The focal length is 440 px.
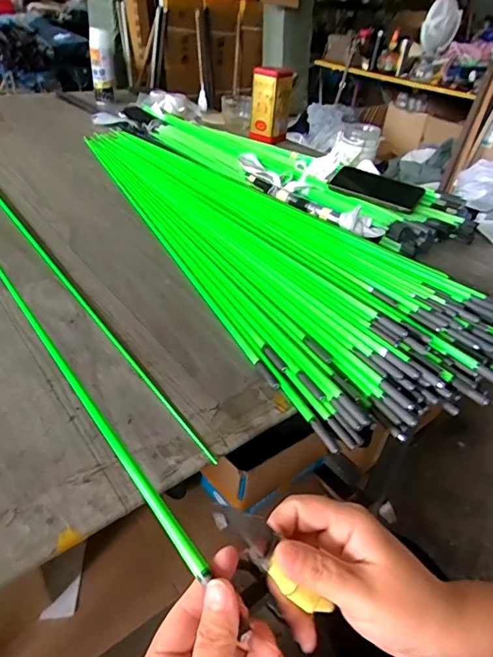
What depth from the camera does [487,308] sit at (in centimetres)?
51.5

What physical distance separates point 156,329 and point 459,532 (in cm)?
109.9

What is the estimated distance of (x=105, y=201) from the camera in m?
0.801

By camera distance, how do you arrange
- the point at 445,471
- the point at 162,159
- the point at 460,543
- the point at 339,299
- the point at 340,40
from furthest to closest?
1. the point at 340,40
2. the point at 445,471
3. the point at 460,543
4. the point at 162,159
5. the point at 339,299

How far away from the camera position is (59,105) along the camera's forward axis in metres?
1.287

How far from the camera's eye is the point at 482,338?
48.9 cm

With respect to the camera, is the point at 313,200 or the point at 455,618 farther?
the point at 313,200

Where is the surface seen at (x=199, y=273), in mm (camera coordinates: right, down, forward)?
(-66, -77, 621)

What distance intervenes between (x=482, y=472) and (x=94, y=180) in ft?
4.574

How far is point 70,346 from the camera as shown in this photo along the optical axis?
48.7 cm

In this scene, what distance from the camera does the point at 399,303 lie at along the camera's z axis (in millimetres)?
532

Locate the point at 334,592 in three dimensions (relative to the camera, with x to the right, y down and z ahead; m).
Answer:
(0.048, 0.142, 0.238)

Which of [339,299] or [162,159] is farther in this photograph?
[162,159]

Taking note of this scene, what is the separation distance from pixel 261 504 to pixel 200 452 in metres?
0.704

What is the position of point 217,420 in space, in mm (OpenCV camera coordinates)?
(-28, 87, 422)

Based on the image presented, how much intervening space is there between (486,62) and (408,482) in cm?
161.8

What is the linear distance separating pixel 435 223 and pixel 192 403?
0.566 m

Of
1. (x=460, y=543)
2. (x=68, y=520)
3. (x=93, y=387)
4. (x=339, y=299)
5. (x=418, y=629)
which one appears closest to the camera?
(x=418, y=629)

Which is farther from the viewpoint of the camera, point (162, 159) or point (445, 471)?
point (445, 471)

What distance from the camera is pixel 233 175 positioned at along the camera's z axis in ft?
2.920

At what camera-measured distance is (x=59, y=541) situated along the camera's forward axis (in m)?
0.318

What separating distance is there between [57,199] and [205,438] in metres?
0.585

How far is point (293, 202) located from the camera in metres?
0.804
